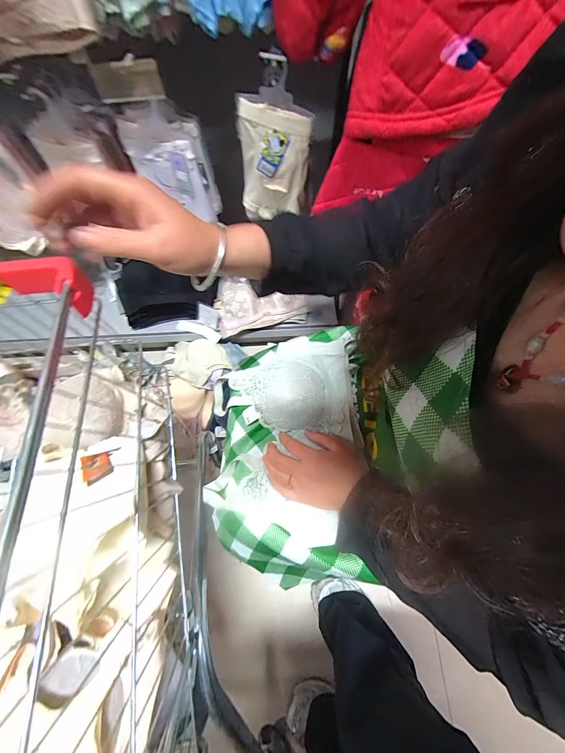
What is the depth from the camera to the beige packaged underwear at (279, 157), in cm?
59.3
